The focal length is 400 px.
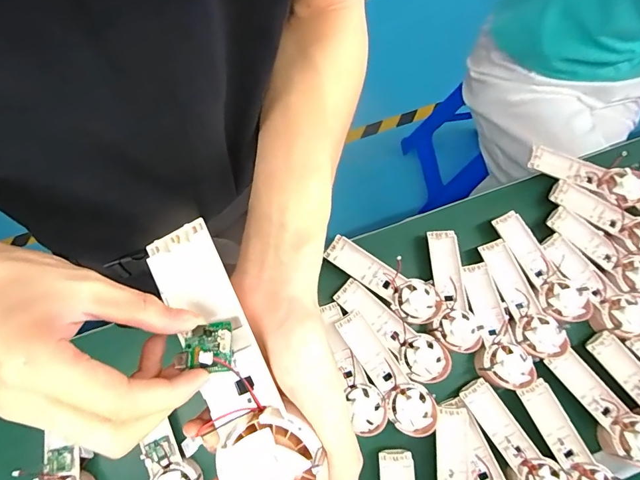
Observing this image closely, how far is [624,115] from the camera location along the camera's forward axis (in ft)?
3.112

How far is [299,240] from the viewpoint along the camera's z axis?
250mm

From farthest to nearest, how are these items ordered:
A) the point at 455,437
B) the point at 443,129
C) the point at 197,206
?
1. the point at 443,129
2. the point at 455,437
3. the point at 197,206

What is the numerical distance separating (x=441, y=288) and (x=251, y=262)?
436mm

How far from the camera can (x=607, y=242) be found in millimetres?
670

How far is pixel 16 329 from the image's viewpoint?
0.513 feet

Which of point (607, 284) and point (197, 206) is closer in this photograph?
point (197, 206)

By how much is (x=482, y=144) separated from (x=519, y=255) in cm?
46.6

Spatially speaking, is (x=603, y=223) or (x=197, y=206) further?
(x=603, y=223)

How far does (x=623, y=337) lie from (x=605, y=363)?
0.044 m

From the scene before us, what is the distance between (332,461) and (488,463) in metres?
0.444

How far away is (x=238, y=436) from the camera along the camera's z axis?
0.725 ft

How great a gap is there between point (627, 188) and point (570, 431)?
37.3 cm

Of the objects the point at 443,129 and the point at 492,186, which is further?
the point at 443,129

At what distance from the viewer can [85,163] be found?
244 millimetres

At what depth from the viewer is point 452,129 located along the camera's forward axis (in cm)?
135.8

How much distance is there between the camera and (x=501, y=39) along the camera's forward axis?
89.9cm

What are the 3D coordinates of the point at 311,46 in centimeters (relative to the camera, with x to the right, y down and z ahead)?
(-0.8, -14.2, 30.1)

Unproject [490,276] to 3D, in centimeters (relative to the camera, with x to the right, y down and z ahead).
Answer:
(24.7, 5.4, 62.4)

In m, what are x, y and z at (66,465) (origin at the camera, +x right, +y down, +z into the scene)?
(-0.320, 0.283, 0.471)

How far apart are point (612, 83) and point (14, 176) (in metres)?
1.058

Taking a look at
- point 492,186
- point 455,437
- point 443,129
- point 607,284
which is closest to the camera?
point 455,437

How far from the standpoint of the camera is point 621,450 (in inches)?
22.61
